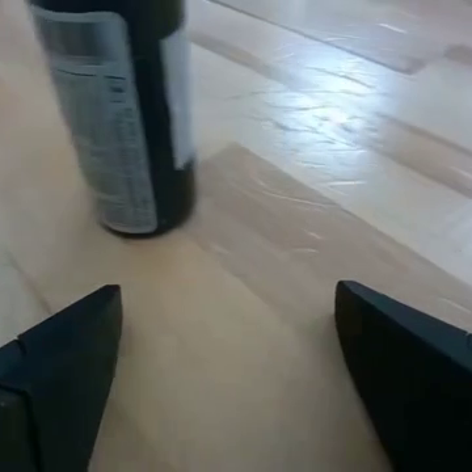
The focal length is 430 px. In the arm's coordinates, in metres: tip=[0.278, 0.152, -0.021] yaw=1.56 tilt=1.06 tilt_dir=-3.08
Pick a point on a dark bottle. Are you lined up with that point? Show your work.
Dark bottle: at (123, 106)
Going straight down, the gripper lands at: (238, 306)
Offset right in the image ≈ -0.022 m
Offset up in the image ≈ 0.028 m
Image right, in the arm's axes = (cos(yaw), sin(yaw)) = (cos(1.56), sin(1.56)) = (0.011, 1.000)
Image up, in the arm's axes = (-sin(yaw), cos(yaw)) = (-1.000, 0.011)
Move = offset right × image right + offset up × image up = -0.022 × (0.011, 1.000) + 0.028 × (-1.000, 0.011) = (-0.028, -0.022) m
New position = tip + move = (0.278, 0.152) + (-0.028, -0.022) = (0.250, 0.130) m
Length of the move = √((-0.028)² + (-0.022)²) = 0.036 m
Lined up (within 0.02 m)? 0.036 ≥ 0.02, so no
